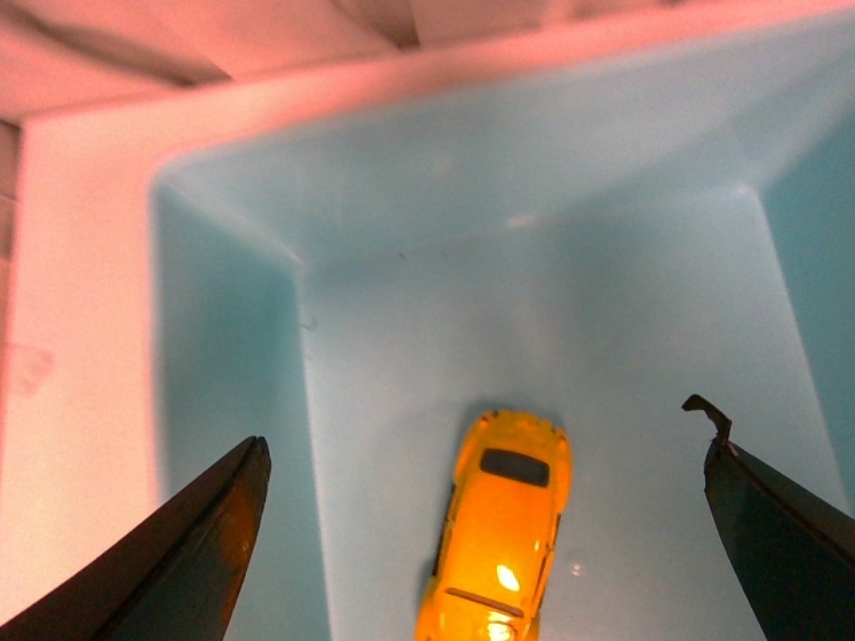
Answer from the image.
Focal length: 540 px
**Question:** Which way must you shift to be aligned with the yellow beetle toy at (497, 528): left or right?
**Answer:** Right, as far as I can tell.

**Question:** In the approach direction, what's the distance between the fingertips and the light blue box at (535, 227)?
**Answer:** 16.2 centimetres or so.

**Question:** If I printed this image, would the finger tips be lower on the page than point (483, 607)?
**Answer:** No.

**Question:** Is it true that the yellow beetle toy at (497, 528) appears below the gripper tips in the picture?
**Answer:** Yes.

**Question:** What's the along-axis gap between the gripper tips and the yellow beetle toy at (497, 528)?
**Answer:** It's 5.5 centimetres.

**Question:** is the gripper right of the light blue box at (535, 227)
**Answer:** No

